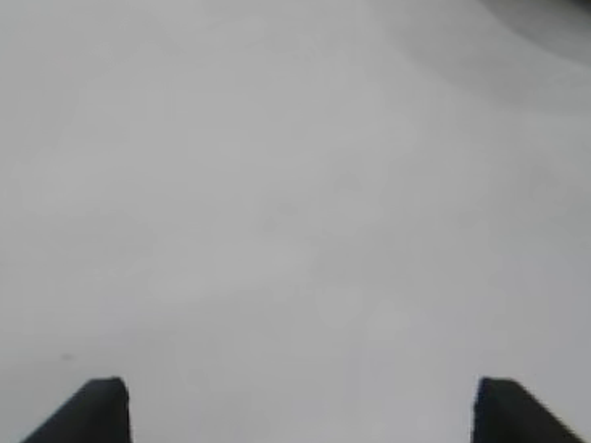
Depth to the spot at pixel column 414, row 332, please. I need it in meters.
around 0.335 meters

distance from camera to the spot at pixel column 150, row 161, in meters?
around 0.379 meters

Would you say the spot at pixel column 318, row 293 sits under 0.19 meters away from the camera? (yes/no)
no

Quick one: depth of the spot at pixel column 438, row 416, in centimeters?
around 31.7 centimeters

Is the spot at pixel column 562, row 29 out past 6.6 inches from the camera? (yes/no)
yes

